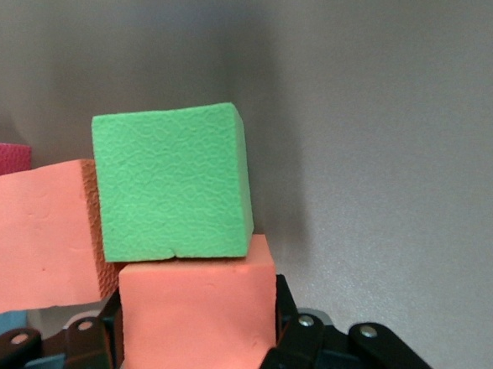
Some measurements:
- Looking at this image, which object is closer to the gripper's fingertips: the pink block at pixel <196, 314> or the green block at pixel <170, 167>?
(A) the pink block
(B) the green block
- A
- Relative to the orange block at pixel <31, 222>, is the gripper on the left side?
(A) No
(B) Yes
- A
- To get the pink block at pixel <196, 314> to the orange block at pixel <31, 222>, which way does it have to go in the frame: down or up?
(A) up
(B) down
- A
